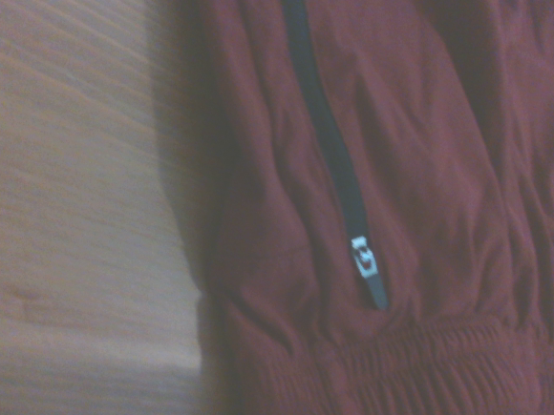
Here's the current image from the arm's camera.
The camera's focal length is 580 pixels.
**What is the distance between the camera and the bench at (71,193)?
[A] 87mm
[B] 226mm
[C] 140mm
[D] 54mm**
[C]

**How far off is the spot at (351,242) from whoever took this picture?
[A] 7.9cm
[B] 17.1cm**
[B]

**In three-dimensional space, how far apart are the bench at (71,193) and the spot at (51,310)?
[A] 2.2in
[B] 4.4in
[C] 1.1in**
[C]

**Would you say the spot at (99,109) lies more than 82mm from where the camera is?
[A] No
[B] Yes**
[B]

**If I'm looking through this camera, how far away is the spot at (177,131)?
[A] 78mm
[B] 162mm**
[B]

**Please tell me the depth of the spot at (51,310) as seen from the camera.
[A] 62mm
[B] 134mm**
[B]

